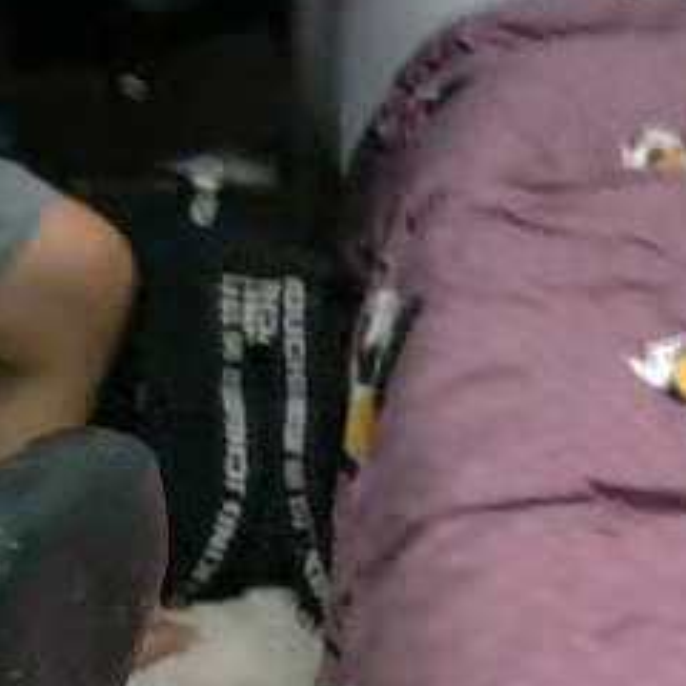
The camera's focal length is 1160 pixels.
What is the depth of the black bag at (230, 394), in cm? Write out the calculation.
Actual size ≈ 43.0 cm
Edges: (217, 180), (243, 591)
Size in pixels = √((243 - 217)² + (591 - 180)²) = 412 px
Distance from the camera = focal length · actual size / size in pixels = 1160 · 43.0 / 412 = 121.1 cm
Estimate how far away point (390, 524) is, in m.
0.760
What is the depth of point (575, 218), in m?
1.060
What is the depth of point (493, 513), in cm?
70.8
